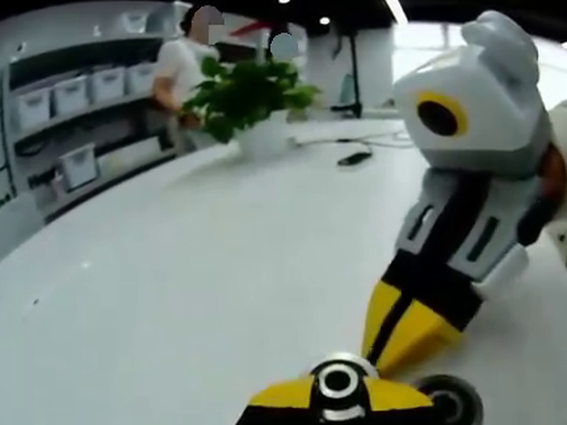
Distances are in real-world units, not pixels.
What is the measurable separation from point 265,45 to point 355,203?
352.2 cm

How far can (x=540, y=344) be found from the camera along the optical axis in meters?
0.108

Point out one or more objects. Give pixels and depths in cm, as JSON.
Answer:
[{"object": "wheel", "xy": [339, 381], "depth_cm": 11.6}]

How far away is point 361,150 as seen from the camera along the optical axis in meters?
0.718

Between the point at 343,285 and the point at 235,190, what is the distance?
337mm

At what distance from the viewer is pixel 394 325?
13.3 centimetres

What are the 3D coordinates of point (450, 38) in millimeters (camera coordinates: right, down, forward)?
(2595, -3121, 3446)

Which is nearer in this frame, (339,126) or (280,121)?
(280,121)

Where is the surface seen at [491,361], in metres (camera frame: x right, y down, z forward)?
(0.121, 0.087, 0.113)

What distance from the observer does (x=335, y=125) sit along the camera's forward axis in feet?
4.577

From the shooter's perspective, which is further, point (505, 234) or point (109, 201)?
point (109, 201)

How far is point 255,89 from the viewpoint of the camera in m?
0.650

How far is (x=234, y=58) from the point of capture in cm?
314.4

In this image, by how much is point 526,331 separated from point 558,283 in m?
0.081

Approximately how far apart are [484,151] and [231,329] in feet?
0.634

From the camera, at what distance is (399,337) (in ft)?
0.392

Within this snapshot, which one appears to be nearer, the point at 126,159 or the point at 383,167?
the point at 383,167

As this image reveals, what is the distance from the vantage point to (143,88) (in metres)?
1.906
